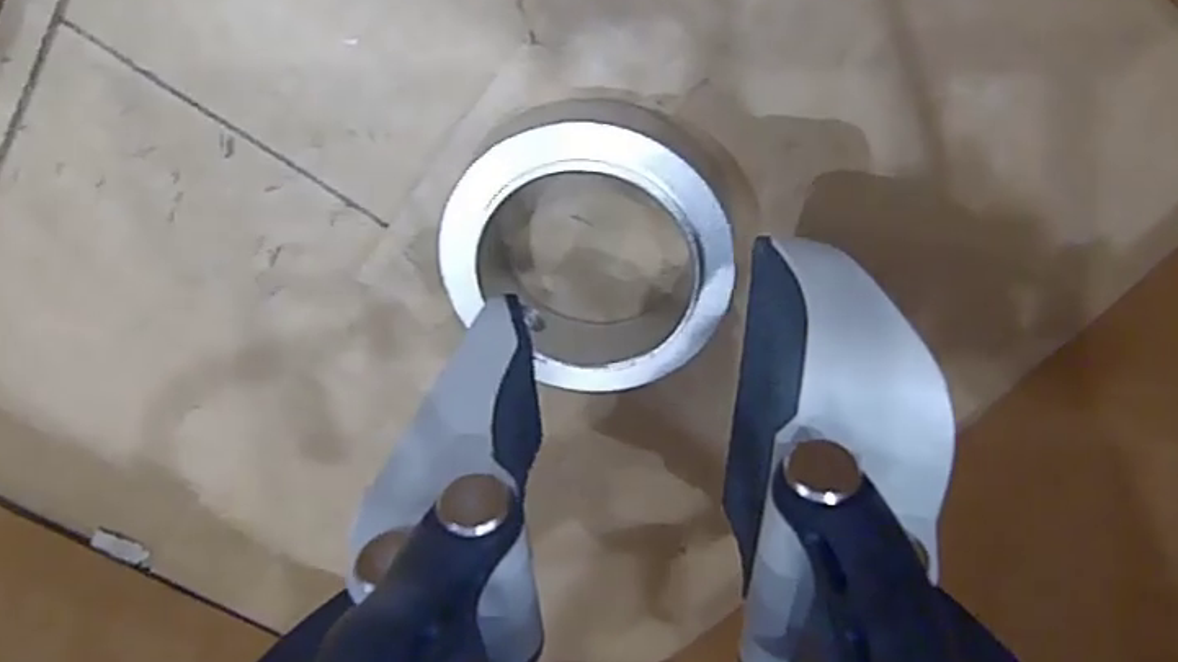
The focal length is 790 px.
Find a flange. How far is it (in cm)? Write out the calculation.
Location: (618, 182)
Edges: (482, 151), (713, 332)
Apparent span = √((713 − 482)² + (332 − 151)²) = 293 px
Real span ≈ 5.2 cm
Distance = focal length × real span ÷ apparent span = 790 × 5.2 ÷ 293 = 14.0 cm
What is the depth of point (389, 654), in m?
0.071
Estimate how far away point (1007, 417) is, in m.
0.153
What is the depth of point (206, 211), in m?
0.143
